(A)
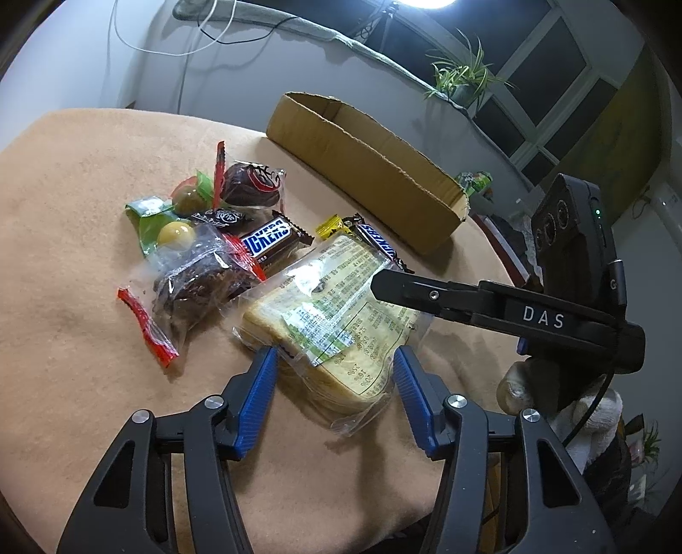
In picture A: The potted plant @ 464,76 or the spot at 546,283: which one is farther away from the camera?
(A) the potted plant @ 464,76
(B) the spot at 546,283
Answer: (A)
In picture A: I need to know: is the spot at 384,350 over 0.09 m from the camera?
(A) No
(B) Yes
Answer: (B)
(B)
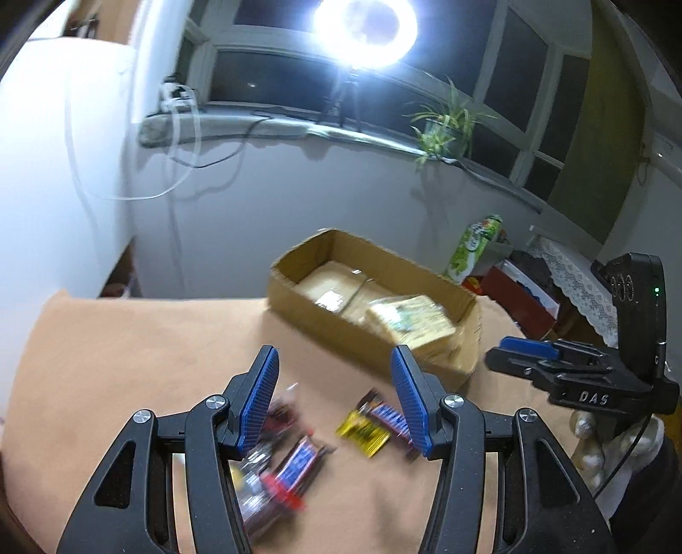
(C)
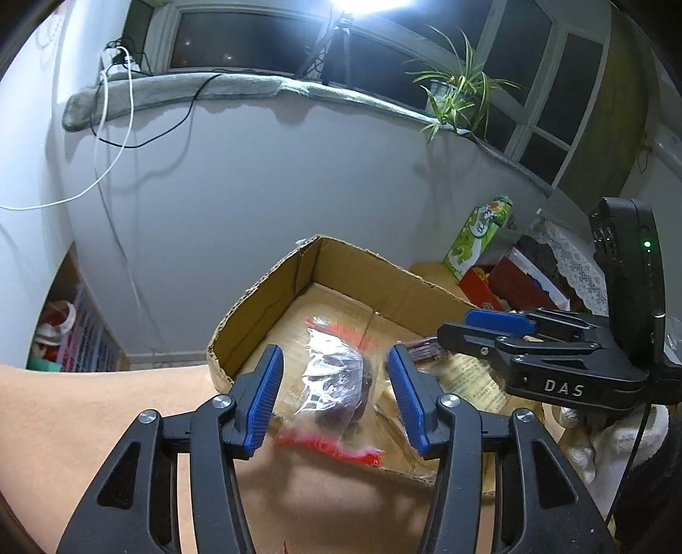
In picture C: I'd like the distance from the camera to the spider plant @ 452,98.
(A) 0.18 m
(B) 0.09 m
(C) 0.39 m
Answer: (C)
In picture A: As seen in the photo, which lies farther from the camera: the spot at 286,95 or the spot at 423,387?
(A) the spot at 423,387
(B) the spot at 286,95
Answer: (B)
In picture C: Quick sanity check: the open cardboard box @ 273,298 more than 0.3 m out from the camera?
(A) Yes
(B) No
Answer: (B)
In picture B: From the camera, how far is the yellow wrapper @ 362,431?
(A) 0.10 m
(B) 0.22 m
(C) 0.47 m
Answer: (B)
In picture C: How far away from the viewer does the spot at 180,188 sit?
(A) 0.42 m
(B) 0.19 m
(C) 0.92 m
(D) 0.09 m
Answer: (A)
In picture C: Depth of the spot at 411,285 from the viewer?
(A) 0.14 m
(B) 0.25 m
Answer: (B)
